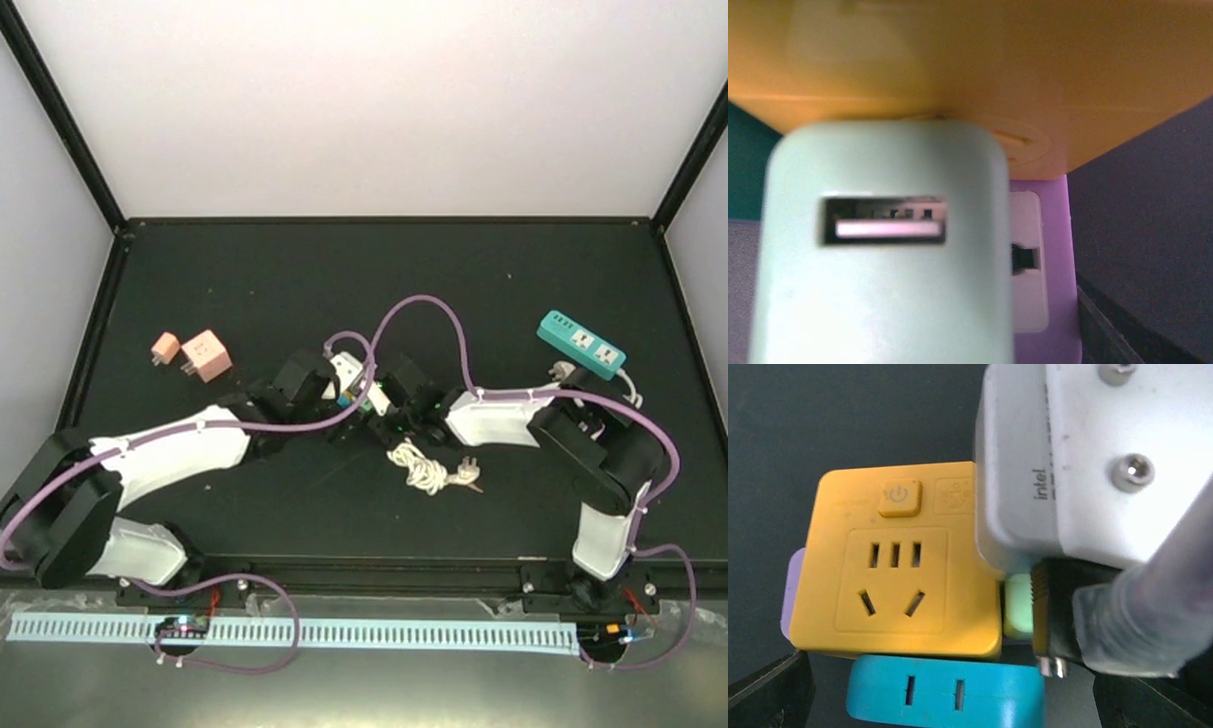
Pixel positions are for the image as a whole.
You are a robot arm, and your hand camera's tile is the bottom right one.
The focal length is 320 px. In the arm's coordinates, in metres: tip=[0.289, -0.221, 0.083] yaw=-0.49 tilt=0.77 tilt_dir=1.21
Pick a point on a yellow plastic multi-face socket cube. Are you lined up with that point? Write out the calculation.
Yellow plastic multi-face socket cube: at (894, 576)
Going straight down, the gripper lands at: (954, 673)
Error right in the image ≈ -0.013 m
Error up in the image ≈ 0.025 m
Image right, in the arm's axes = (cos(yaw), sin(yaw)) = (cos(-0.49), sin(-0.49)) = (0.882, -0.471)
Image up, in the arm's axes = (-sin(yaw), cos(yaw)) = (0.471, 0.882)
Move = error right · image right + error up · image up = -0.013 · (0.882, -0.471) + 0.025 · (0.471, 0.882) = (0.000, 0.028) m
Target = tip + move = (0.289, -0.221) + (0.000, 0.028) = (0.289, -0.193) m
Distance to move = √(0.000² + 0.028²) = 0.028 m
Lined up (within 0.02 m)? 0.028 ≥ 0.02, so no
